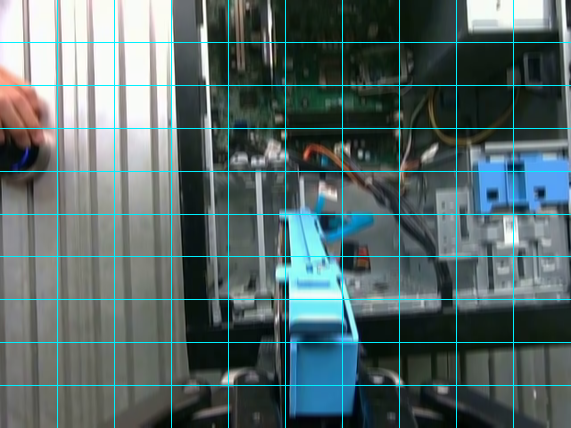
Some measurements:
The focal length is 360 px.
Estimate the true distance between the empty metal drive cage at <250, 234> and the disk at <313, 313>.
35.6 centimeters.
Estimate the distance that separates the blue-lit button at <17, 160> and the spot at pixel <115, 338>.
24.9 centimeters.
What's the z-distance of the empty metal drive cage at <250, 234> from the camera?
45.7 centimeters.
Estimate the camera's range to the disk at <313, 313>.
10.5 centimeters.
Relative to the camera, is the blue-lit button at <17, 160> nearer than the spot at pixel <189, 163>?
No.
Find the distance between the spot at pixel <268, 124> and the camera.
44.5 centimeters.
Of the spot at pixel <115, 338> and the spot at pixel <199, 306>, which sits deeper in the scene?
The spot at pixel <115, 338>.
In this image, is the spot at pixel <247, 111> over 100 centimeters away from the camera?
No.
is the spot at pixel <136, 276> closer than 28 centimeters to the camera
No.
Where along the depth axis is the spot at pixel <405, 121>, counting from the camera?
45.9 centimeters.
